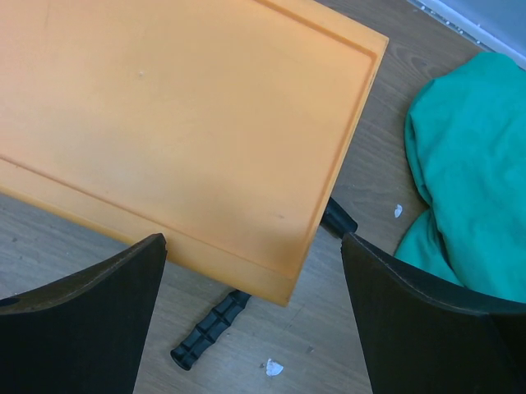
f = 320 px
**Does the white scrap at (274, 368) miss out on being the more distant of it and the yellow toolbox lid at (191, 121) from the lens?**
no

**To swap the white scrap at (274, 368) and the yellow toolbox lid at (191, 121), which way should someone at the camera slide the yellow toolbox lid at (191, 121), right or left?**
right

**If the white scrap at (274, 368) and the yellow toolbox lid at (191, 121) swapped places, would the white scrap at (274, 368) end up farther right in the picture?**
no

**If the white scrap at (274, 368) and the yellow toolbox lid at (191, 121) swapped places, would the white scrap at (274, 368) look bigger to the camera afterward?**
yes

